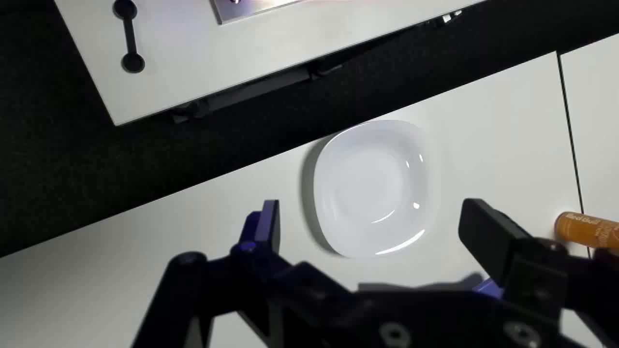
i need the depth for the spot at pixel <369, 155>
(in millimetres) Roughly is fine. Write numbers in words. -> five hundred twenty-nine millimetres
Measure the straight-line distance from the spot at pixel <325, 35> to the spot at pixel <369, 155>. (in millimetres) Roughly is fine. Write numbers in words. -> one hundred ninety-two millimetres
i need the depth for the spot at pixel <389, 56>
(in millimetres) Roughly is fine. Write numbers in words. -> one thousand three hundred thirty-seven millimetres
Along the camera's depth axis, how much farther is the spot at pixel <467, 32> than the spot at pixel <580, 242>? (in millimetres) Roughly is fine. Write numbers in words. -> eight hundred nine millimetres
